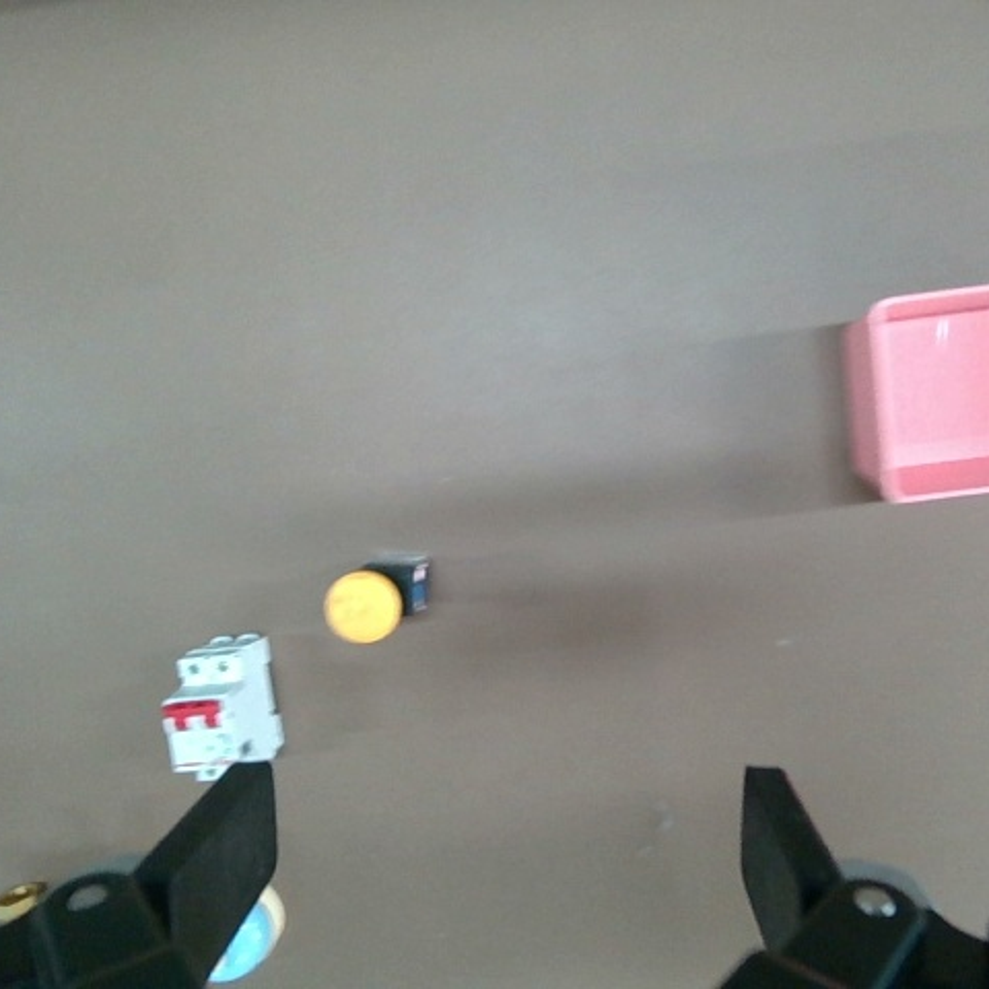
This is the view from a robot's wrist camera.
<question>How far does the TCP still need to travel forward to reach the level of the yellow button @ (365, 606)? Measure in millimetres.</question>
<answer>262 millimetres.</answer>
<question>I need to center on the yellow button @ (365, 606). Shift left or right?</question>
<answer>Left.</answer>
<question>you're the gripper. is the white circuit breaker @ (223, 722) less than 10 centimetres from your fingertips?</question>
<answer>No.</answer>
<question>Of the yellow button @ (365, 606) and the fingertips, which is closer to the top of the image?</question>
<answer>The yellow button @ (365, 606).</answer>
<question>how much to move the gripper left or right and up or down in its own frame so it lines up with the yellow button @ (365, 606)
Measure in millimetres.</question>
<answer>Left: 96 millimetres; down: 29 millimetres.</answer>
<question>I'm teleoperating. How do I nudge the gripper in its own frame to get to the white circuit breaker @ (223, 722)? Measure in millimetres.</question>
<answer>Left: 182 millimetres; down: 99 millimetres; forward: 275 millimetres.</answer>
